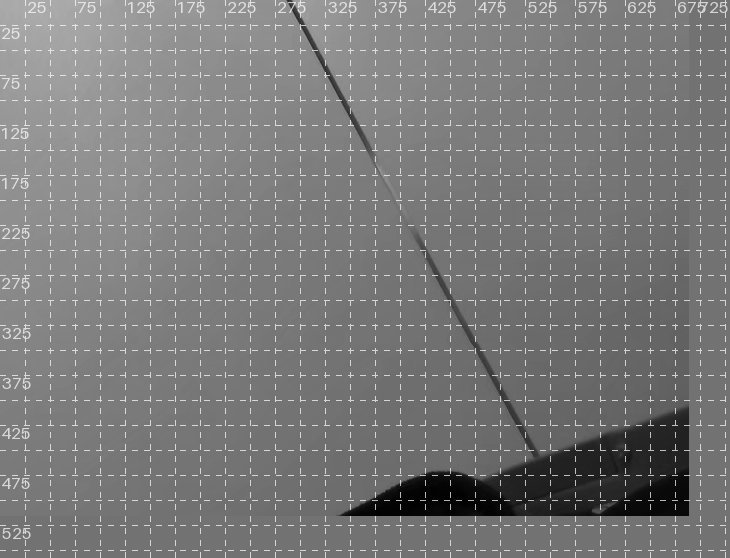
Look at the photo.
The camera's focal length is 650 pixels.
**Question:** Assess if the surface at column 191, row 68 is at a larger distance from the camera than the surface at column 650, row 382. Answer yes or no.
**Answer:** Yes

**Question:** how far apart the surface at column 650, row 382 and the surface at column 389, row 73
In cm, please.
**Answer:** Around 28.2 centimetres

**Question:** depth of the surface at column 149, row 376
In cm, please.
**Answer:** Around 44.1 centimetres

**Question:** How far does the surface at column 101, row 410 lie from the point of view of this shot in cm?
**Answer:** Around 43.6 centimetres

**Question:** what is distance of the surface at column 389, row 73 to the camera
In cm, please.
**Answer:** Around 49.5 centimetres

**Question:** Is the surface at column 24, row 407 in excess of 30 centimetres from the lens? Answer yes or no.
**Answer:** Yes

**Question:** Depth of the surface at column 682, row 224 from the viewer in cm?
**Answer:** Around 45.8 centimetres

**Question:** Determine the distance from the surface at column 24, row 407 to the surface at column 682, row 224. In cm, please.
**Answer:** Around 46.2 centimetres

